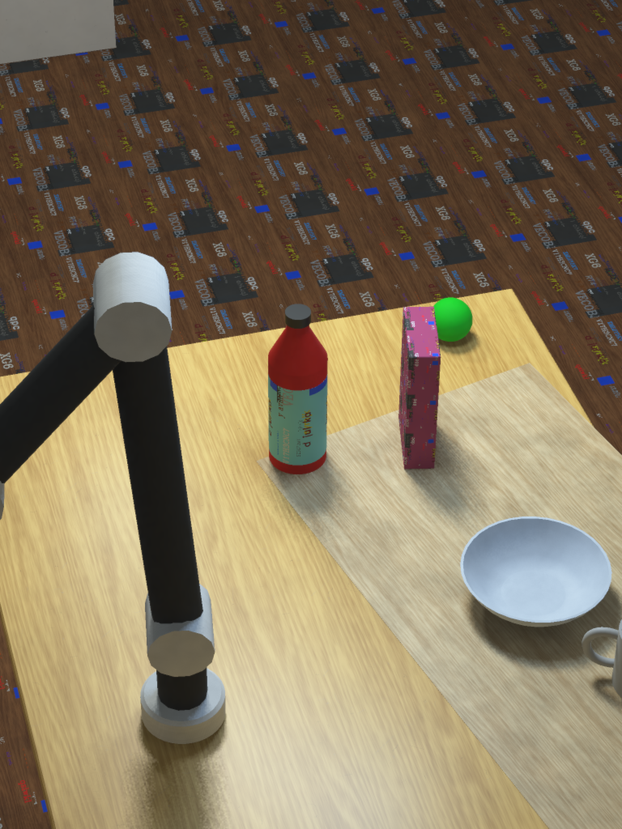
Depth of the box at pixel (x=419, y=387) from the viewer? [m] Answer: 2.5
closer one? the spot at pixel (x=426, y=135) / the bottle at pixel (x=297, y=396) Answer: bottle at pixel (x=297, y=396)
If I drew a straight line from the bottle at pixel (x=297, y=396) to the bowl at pixel (x=535, y=571), how long would it be? [m] Answer: 0.3
Looking at this photo, what's the depth of the bowl at pixel (x=535, y=571)? [m] Answer: 2.4
From the camera, how far is the mug at pixel (x=603, y=660)? [m] Answer: 2.3
Checking: how far is the spot at pixel (x=566, y=455) from my camera right now? [m] Answer: 2.6
What's the range from the camera to the spot at pixel (x=125, y=247)? [m] Answer: 4.1
The spot at pixel (x=466, y=316) closer than the spot at pixel (x=44, y=46)? Answer: yep
